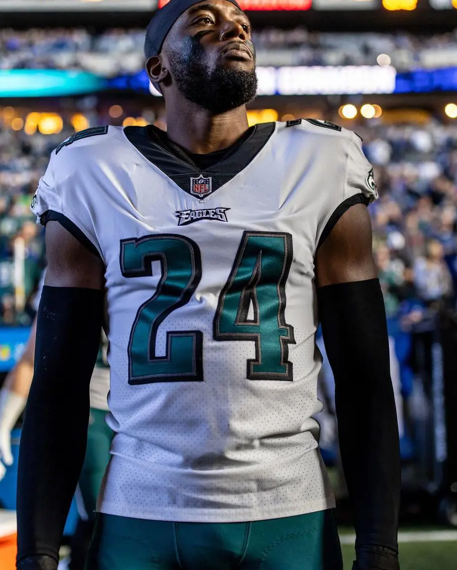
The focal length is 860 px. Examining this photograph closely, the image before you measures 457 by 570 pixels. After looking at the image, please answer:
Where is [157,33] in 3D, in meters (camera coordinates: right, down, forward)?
(-0.13, -0.46, 1.58)

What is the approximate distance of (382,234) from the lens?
35.0 ft

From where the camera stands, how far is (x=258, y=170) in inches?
54.7

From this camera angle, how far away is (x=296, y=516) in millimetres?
1301

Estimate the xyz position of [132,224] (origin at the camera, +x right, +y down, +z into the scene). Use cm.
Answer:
(-15, -9, 135)

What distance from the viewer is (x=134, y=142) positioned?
1447 mm

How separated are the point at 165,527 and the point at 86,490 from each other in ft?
5.51

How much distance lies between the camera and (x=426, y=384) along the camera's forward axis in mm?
5870

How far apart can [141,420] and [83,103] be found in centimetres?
2004

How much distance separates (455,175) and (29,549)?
14091 mm

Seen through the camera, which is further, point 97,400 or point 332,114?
point 332,114

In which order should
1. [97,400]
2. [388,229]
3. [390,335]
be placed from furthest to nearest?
[388,229], [390,335], [97,400]

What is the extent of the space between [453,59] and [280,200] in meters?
20.9

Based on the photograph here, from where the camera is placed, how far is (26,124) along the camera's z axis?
20.2m

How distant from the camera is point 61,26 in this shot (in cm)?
2272

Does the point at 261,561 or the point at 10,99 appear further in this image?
the point at 10,99

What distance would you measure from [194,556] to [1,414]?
2603 mm

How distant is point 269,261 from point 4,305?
646cm

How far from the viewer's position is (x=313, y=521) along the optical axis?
1319 mm

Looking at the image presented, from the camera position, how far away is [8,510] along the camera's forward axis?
5042 mm

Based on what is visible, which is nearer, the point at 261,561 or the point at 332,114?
the point at 261,561

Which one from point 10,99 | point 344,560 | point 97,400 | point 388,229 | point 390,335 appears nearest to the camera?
point 97,400

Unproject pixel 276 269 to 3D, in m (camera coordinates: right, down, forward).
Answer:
(0.07, -0.02, 1.33)
